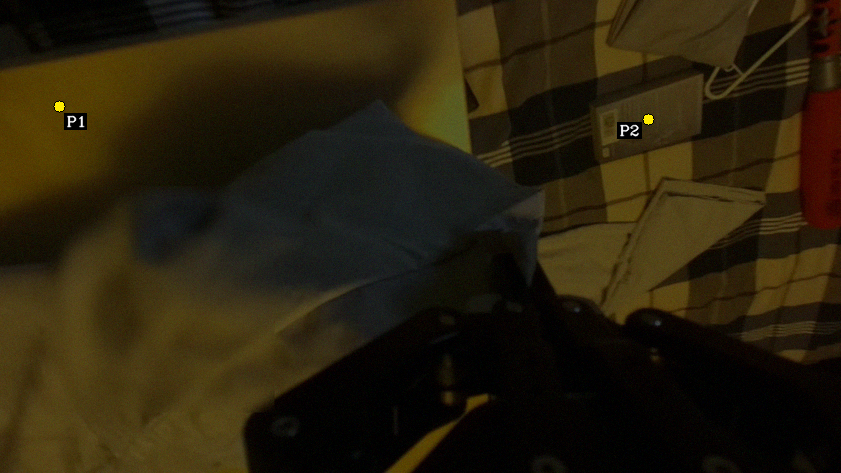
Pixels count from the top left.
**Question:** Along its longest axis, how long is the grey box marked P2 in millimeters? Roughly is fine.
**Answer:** My estimate is 181 mm.

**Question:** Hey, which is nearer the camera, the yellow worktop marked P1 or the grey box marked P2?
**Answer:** Going with the yellow worktop.

